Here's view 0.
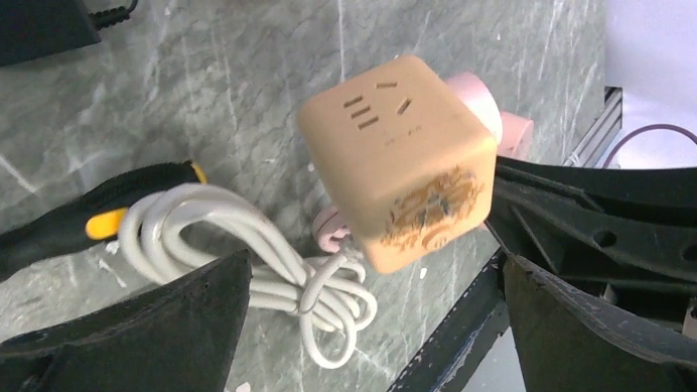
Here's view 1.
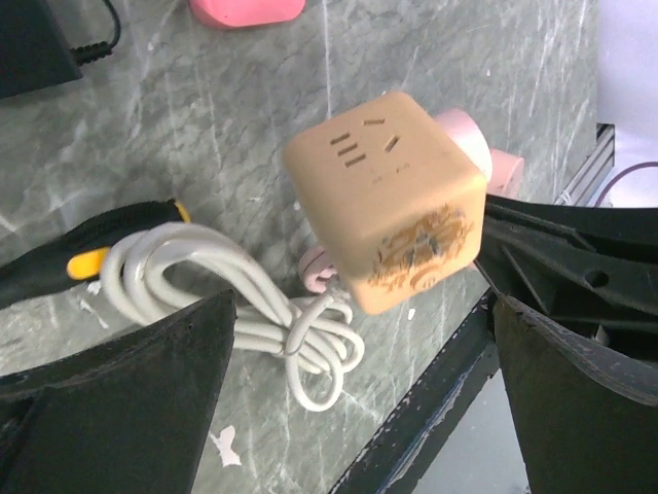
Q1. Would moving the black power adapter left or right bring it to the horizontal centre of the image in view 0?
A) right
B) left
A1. A

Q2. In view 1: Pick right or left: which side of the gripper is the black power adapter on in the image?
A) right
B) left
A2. B

